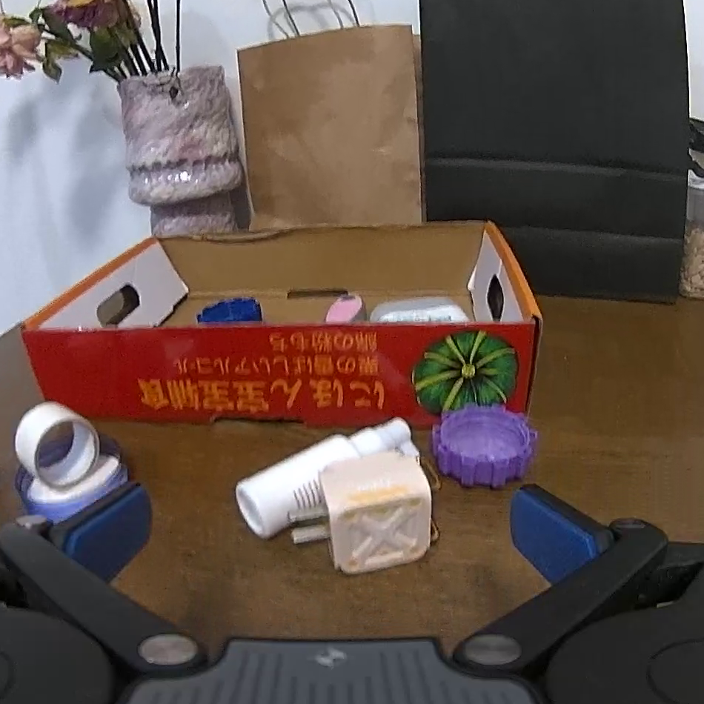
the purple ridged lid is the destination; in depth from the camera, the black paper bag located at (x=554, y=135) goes closer
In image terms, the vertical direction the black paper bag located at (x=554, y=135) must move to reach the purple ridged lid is down.
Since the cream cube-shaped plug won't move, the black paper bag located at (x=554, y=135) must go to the left in the image to meet it.
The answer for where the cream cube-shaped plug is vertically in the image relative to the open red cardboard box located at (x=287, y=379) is down.
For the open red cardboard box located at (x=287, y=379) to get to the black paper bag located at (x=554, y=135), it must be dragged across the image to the right.
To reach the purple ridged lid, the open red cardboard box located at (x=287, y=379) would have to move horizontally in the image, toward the right.
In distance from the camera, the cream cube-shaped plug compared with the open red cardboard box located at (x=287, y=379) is closer.
